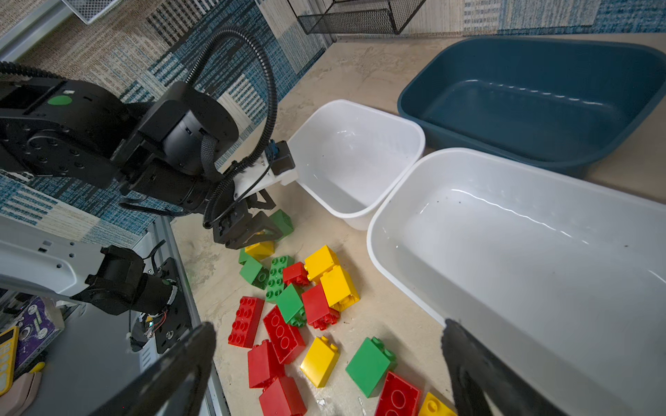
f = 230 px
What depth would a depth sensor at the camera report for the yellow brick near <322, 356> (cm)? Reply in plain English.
Roughly 27.8 cm from the viewpoint.
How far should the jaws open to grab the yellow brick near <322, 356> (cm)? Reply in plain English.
3.5 cm, roughly.
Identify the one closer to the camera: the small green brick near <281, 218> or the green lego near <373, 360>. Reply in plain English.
I'd say the green lego.
